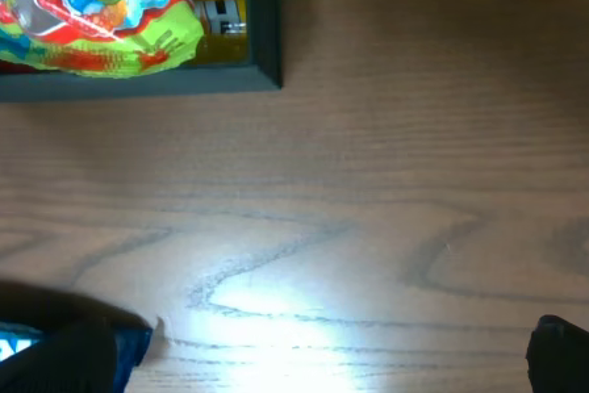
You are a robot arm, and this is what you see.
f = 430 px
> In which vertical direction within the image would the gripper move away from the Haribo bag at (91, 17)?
down
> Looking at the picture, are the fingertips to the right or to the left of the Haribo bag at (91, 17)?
right
